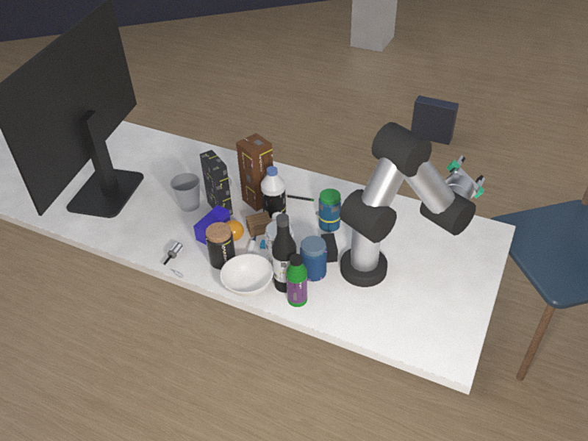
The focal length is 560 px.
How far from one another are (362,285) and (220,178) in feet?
1.598

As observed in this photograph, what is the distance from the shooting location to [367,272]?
1.426m

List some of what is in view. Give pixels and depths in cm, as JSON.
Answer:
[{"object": "box", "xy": [216, 181], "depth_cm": 154.9}, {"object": "jar", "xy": [329, 210], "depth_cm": 152.8}, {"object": "bottle", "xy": [273, 192], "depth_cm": 155.3}]

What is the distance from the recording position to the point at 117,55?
1.694m

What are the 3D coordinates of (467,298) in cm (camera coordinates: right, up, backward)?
(43.3, -19.5, -139.9)

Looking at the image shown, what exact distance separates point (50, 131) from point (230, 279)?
595 mm

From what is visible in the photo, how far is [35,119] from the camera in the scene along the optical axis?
1.369 m

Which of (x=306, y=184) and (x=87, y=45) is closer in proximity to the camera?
(x=87, y=45)

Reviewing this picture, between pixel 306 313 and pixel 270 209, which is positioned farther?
pixel 270 209

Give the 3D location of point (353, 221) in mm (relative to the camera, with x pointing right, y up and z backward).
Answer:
(141, -3, -1324)

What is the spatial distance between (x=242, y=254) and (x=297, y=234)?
193 millimetres

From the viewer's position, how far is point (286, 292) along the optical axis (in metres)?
1.426

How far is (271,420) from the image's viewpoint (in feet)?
6.570

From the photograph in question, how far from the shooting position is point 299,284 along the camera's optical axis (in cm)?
133.7

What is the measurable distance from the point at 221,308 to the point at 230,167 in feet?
2.577

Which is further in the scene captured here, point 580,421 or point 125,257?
point 580,421

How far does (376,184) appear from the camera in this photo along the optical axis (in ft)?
4.244

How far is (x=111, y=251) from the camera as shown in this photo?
1.557m
